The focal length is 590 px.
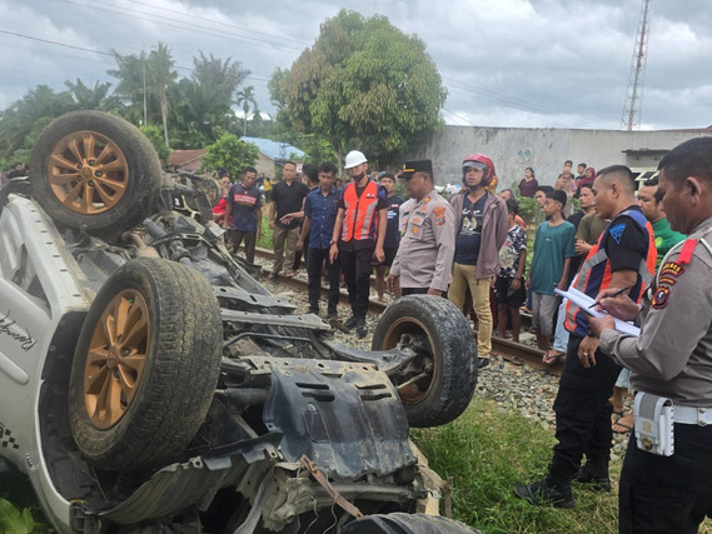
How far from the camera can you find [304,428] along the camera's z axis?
91.8 inches

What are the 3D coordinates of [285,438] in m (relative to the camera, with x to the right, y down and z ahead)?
(-0.27, 0.67, 2.32)

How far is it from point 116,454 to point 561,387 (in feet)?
7.70

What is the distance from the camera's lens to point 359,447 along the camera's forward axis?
2.41 m

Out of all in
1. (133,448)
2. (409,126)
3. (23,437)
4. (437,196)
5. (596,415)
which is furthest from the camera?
(409,126)

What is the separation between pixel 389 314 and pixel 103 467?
1.74m

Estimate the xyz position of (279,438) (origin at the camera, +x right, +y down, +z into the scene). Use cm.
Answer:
(-29, 64, 223)

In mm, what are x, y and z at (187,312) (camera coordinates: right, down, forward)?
(-625, 167, 2205)

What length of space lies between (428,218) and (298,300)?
145 inches

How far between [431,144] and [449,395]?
2393 centimetres

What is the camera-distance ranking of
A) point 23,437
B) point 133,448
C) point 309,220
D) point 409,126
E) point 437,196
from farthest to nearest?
point 409,126 → point 309,220 → point 437,196 → point 23,437 → point 133,448

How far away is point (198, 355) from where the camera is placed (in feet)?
7.08

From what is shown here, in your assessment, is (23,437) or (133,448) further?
(23,437)

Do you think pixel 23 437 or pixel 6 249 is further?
pixel 6 249

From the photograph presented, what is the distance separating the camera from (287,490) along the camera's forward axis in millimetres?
2099

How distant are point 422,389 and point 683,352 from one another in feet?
5.06

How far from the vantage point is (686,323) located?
196 centimetres

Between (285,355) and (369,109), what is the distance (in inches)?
900

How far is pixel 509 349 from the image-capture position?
6469 mm

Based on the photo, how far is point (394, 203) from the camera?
850 cm

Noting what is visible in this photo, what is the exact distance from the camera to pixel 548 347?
255 inches

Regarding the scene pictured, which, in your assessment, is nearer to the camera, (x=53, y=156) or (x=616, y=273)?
(x=616, y=273)

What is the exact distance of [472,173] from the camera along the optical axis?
5609mm
